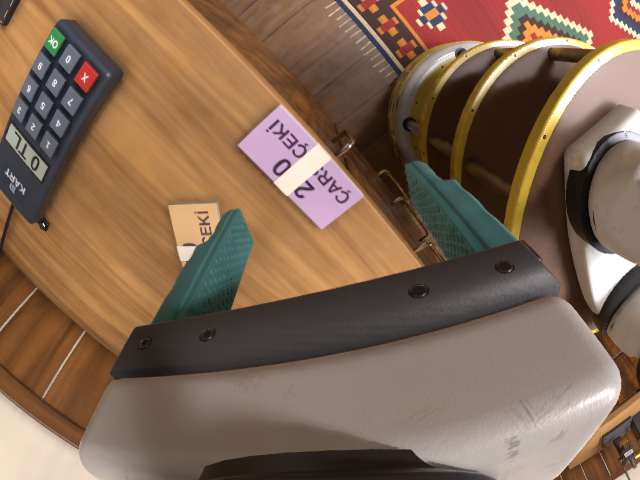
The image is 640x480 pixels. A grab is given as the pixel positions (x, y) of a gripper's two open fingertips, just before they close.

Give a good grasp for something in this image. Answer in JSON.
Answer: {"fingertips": [[275, 192], [329, 144]]}

